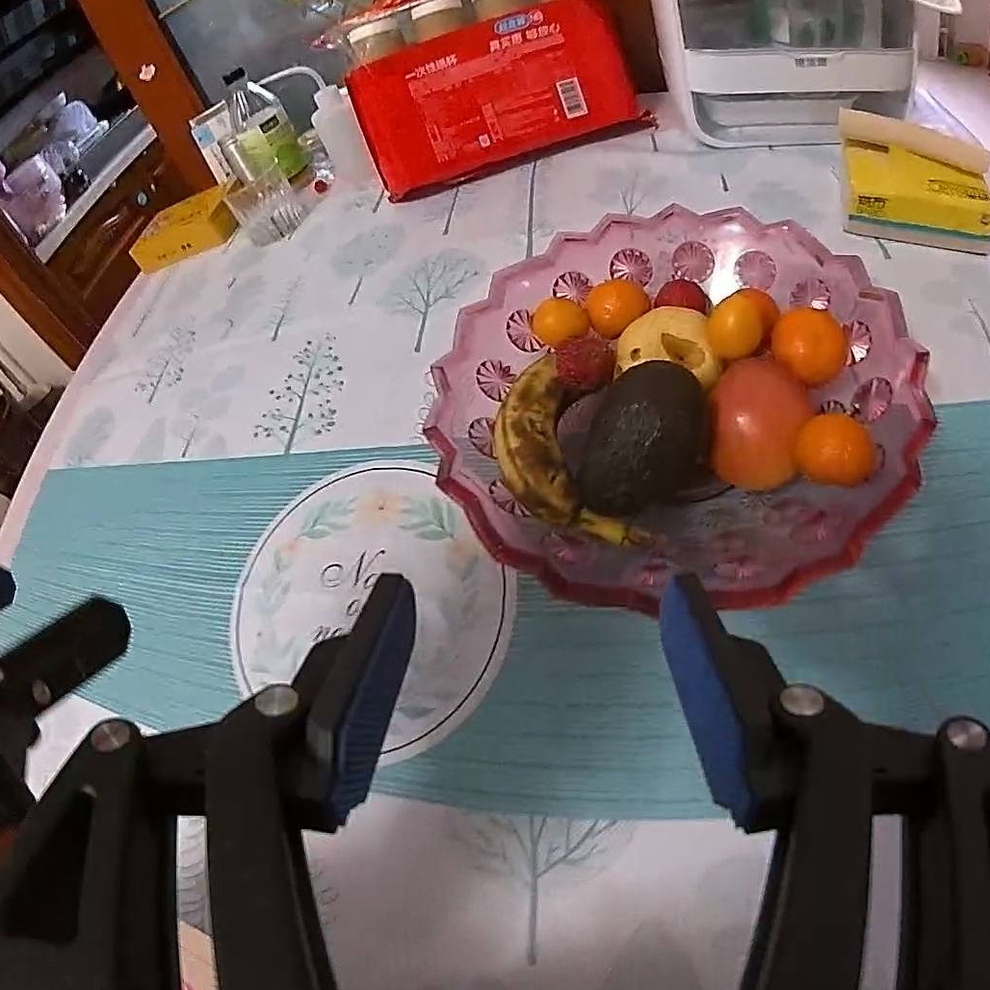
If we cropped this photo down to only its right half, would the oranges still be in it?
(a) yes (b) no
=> (a)
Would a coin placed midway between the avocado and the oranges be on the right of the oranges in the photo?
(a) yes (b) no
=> (b)
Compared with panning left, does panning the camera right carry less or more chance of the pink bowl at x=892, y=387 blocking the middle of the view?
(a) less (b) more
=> (b)
